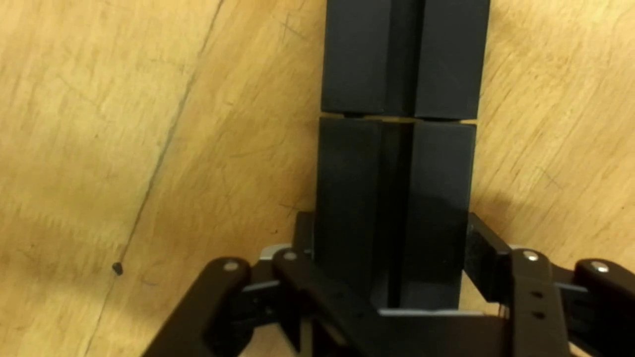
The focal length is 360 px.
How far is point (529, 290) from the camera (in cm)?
9.6
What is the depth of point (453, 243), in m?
0.155
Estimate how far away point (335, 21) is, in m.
0.147
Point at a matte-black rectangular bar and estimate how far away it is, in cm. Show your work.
Pixel: (455, 18)
Endpoints: (420, 55), (483, 61)
Size in pixels = √((483 - 420)² + (61 - 55)²) = 63 px
Physical size ≈ 2.6 cm
Distance = focal length × physical size / size in pixels = 360 × 2.6 / 63 = 14.9 cm
